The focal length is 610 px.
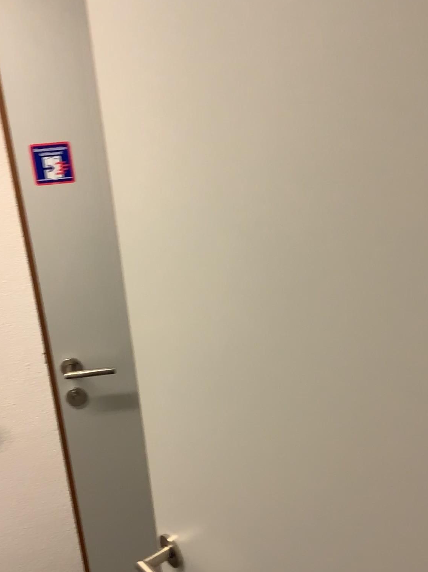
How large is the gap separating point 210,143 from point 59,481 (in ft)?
5.34

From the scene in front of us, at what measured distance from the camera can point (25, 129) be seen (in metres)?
1.36

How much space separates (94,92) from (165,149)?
82cm

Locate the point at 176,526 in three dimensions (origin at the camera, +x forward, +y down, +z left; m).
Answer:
(0.86, 0.34, 0.05)

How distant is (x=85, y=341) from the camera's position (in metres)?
1.55

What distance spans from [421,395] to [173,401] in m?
0.37

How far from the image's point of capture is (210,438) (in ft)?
2.38

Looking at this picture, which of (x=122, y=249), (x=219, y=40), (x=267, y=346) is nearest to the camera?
(x=219, y=40)

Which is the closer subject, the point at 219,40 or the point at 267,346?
the point at 219,40

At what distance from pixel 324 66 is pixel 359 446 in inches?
12.6

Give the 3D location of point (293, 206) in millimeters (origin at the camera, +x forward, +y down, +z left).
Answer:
(531, -69, -69)

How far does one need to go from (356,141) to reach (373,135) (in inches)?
0.6

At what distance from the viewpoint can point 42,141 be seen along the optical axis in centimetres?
137

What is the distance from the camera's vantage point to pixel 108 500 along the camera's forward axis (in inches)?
66.3

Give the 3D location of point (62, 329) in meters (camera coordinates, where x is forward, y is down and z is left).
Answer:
(1.52, 0.11, 0.38)

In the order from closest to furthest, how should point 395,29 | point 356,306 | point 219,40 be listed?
point 395,29
point 356,306
point 219,40

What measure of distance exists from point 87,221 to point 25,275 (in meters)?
0.36

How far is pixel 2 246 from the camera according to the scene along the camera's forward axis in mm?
1694

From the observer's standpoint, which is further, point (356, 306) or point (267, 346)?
point (267, 346)

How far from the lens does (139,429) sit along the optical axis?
5.37ft

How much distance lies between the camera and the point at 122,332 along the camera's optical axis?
156cm

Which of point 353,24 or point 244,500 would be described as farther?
point 244,500

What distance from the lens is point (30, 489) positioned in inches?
76.3
